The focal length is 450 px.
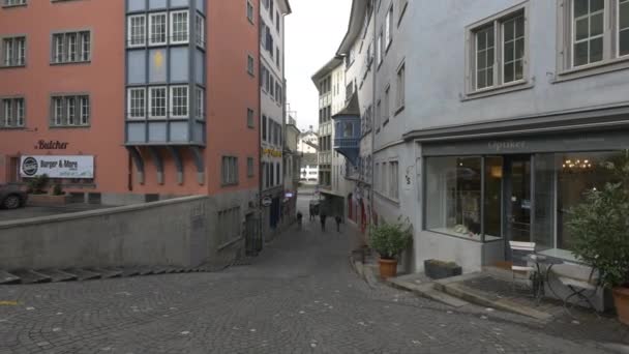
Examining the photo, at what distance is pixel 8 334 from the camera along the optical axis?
5102mm

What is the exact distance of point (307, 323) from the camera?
628cm

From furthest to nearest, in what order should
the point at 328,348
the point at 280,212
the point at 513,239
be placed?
1. the point at 280,212
2. the point at 513,239
3. the point at 328,348

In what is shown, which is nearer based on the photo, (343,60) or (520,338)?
(520,338)

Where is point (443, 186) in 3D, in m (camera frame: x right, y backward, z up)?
(3.32, -11.52, -0.25)

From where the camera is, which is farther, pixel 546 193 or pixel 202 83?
pixel 202 83

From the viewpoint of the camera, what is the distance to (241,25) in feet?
77.2

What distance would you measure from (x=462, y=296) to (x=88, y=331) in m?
5.87

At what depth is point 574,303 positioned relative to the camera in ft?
23.0

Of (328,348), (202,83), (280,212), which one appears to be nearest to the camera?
(328,348)

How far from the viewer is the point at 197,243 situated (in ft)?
58.5

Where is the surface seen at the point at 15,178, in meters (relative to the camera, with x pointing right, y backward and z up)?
(-13.92, -20.73, -0.07)

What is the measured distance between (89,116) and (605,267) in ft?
65.4

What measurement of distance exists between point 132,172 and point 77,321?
14.5 m

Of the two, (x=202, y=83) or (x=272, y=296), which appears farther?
(x=202, y=83)

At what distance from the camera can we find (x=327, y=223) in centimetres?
4628

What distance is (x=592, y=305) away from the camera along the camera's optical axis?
6.80m

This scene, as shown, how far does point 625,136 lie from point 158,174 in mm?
16527

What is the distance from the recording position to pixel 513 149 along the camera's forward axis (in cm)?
897

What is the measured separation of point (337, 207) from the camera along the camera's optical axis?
163 ft

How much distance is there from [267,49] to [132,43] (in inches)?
502

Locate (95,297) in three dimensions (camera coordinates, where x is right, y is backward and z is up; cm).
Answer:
(-356, -726, -196)

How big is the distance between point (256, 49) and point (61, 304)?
72.3 ft
